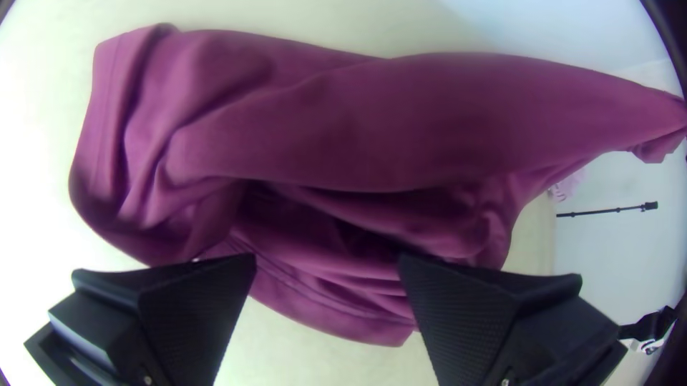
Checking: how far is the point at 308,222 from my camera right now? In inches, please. 4.8 inches.
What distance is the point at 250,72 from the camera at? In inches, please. 4.5 inches.
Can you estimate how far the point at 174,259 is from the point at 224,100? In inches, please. 3.0 inches.
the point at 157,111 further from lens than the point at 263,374 No.
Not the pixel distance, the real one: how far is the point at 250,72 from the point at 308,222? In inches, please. 3.3 inches.
